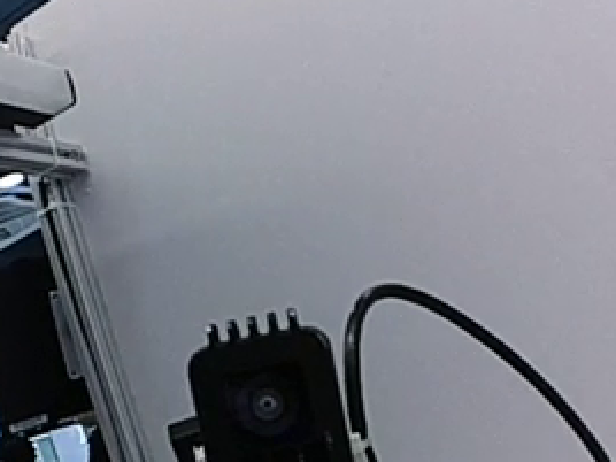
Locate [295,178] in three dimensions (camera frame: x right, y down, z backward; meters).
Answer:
(-0.011, -0.048, -0.720)

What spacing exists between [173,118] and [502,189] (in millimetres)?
327

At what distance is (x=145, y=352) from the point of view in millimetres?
775

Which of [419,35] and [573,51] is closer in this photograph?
[573,51]

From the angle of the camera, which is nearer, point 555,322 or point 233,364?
point 233,364

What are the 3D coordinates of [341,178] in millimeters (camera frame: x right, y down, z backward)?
(29, -47, -703)

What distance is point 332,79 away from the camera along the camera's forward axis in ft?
2.327

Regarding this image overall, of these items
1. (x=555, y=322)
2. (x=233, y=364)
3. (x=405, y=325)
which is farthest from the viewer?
(x=405, y=325)

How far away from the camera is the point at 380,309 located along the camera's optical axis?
68.5 cm

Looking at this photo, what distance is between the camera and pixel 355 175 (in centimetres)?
69.8

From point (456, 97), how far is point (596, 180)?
0.137 meters

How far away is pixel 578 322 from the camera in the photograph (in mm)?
620

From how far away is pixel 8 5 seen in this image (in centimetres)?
359.1

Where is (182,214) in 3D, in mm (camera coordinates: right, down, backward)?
(-121, -16, -765)

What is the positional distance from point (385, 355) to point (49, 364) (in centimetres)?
45.7

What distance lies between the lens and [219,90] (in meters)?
0.754

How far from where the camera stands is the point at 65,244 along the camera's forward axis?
2.611ft

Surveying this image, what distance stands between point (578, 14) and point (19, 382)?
740 millimetres

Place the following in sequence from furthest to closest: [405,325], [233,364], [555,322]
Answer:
[405,325] → [555,322] → [233,364]

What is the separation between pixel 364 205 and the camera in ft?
2.276

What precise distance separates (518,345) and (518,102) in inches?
7.97

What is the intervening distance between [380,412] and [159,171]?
1.044 ft
